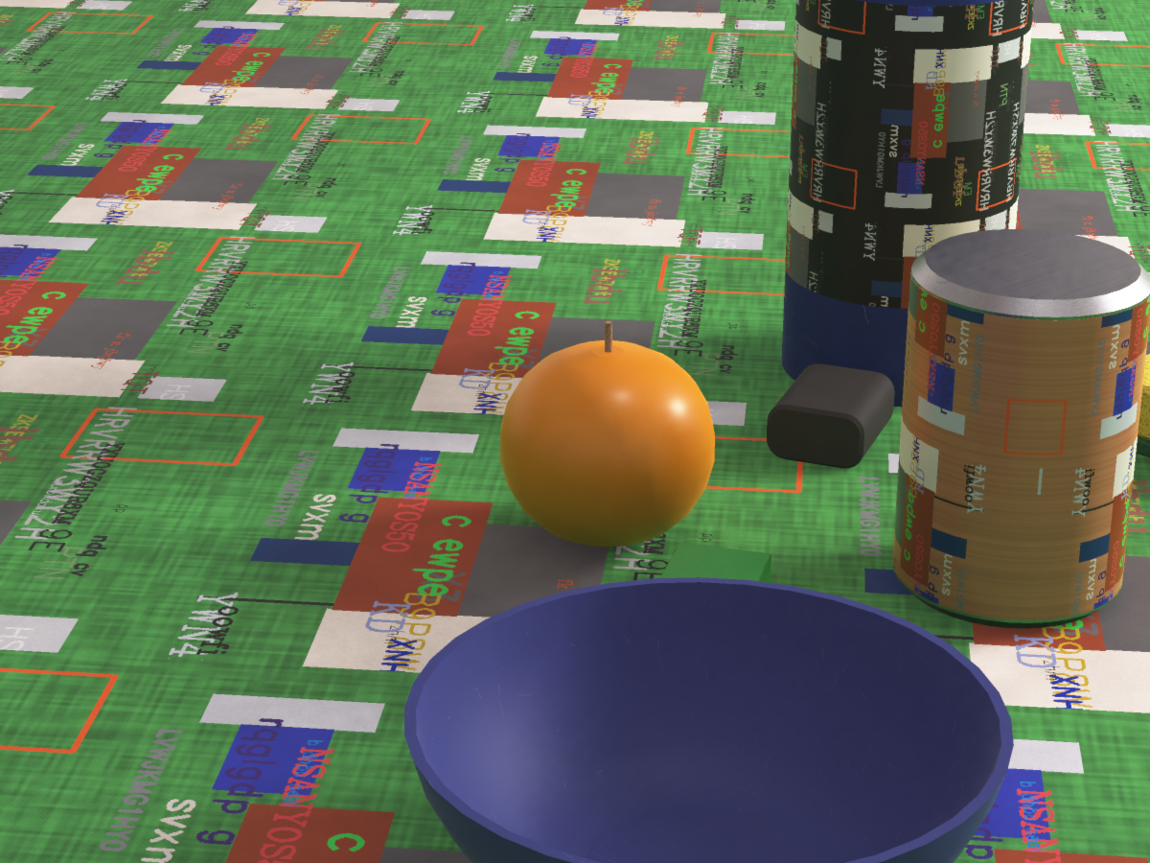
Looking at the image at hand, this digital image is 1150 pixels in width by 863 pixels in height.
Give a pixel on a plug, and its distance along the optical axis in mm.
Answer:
[830, 415], 884 mm

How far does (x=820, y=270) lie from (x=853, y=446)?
0.281ft

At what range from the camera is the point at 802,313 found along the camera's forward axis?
955 millimetres

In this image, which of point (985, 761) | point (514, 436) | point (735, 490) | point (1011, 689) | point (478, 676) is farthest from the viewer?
point (735, 490)

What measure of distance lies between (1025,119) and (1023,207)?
0.502 ft

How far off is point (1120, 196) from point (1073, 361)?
0.472 meters

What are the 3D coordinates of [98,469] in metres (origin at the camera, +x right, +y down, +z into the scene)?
(-0.171, 0.014, 0.887)

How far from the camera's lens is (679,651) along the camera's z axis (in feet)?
2.285

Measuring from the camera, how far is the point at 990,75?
901mm

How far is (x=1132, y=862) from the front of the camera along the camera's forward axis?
0.657 m

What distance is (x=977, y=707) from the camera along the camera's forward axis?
2.108 ft

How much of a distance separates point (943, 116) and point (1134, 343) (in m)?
0.177

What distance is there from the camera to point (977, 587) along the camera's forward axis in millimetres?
772

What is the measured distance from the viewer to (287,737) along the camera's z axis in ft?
2.343

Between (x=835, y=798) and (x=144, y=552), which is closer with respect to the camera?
(x=835, y=798)

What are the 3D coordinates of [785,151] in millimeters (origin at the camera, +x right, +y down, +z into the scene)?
(106, -141, 1253)

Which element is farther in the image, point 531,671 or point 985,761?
point 531,671

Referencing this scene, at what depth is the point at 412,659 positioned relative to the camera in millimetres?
758
